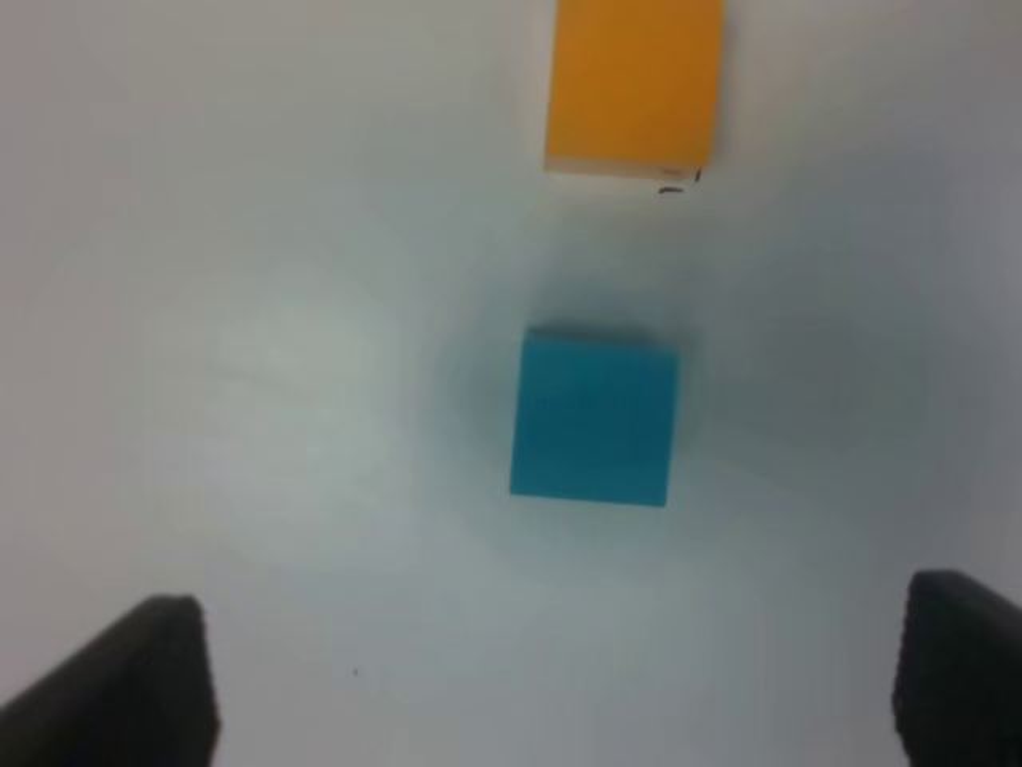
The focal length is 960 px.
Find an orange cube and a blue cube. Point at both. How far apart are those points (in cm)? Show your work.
Orange cube: at (634, 82), depth ~ 22.8 cm
Blue cube: at (594, 416), depth ~ 24.0 cm
Gap in the image plane ~ 8.0 cm
Depth gap = 24.0 - 22.8 = 1.2 cm
Straight-line distance = sqrt(gap in the image plane**2 + depth gap**2) = sqrt(8.0**2 + 1.2**2) = 8.1 cm
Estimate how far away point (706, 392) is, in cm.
27.7
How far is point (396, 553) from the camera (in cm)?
28.4
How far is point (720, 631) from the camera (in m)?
0.283
